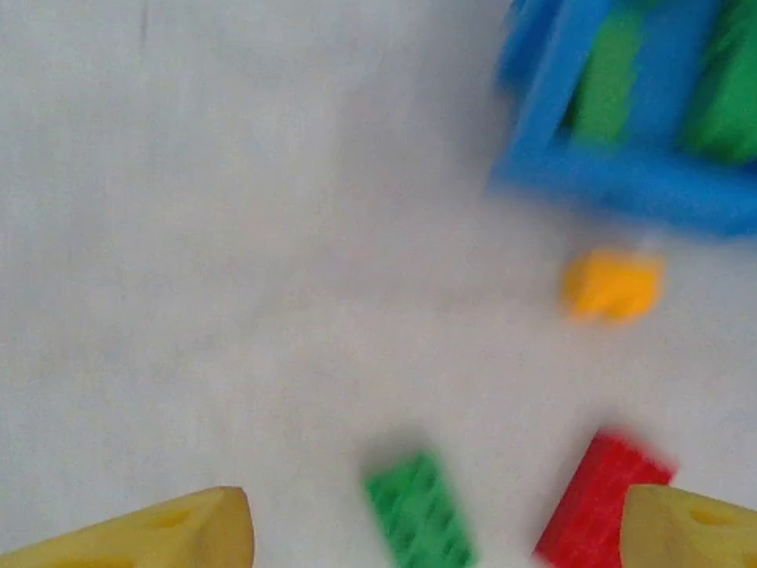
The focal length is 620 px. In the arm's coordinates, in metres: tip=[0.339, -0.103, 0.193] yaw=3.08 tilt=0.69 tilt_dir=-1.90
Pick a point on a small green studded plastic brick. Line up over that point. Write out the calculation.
Small green studded plastic brick: at (413, 505)
Going straight down, the gripper lands at: (346, 454)
Offset right in the image: about 0.025 m
Offset up in the image: about -0.018 m
Image right, in the arm's axes = (cos(yaw), sin(yaw)) = (cos(3.08), sin(3.08)) = (-0.998, 0.062)
Image up, in the arm's axes = (-sin(yaw), cos(yaw)) = (-0.062, -0.998)
Move = offset right * image right + offset up * image up = 0.025 * (-0.998, 0.062) + (-0.018) * (-0.062, -0.998) = (-0.024, 0.020) m
Target = tip + move = (0.339, -0.103) + (-0.024, 0.020) = (0.315, -0.083) m
Distance to move = sqrt((-0.024)^2 + 0.020^2) = 0.031 m
Lined up before moving (within 0.02 m)? 0.031 >= 0.02, so no
